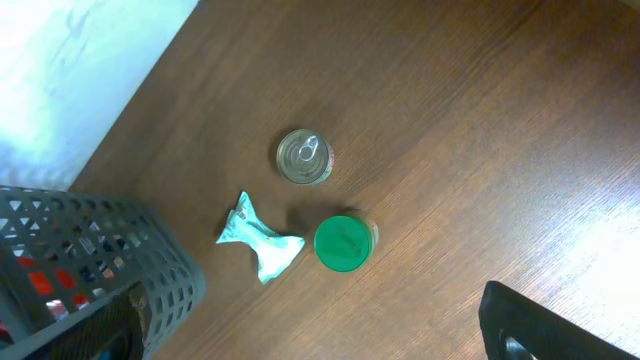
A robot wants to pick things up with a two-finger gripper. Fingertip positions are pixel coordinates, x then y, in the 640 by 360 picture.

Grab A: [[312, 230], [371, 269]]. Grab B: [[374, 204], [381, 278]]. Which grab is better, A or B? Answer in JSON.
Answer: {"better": "A", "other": "slips"}

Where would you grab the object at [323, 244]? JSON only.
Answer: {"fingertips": [[325, 211], [370, 267]]}

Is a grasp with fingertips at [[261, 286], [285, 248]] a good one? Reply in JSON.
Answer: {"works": false, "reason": "finger_hits_object"}

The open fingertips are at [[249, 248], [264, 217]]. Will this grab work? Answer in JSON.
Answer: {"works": true}

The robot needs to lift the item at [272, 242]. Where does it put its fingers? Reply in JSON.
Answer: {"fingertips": [[246, 253], [268, 213]]}

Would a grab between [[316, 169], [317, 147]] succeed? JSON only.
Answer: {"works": false, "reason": "too_narrow"}

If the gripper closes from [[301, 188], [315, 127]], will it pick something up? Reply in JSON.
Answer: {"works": true}

